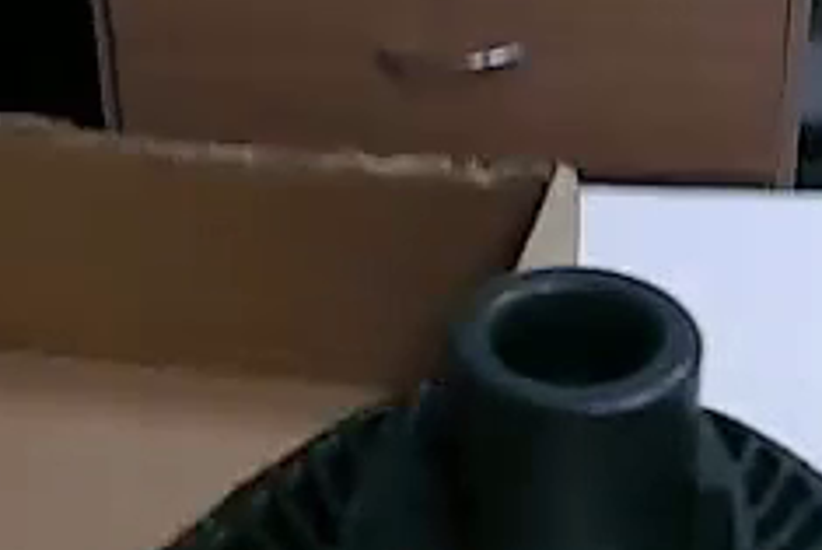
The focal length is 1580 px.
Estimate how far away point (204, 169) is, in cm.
28.6
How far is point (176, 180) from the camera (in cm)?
28.7
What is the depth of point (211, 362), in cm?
30.1
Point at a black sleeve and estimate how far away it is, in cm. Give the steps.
Pixel: (571, 492)
Edge pixels: (447, 511), (695, 528)
Span in the image = √((695 − 447)² + (528 − 511)²) = 249 px
Physical span ≈ 1.9 cm
Distance from the camera = focal length × physical span ÷ span in the image = 1580 × 1.9 ÷ 249 = 12.1 cm
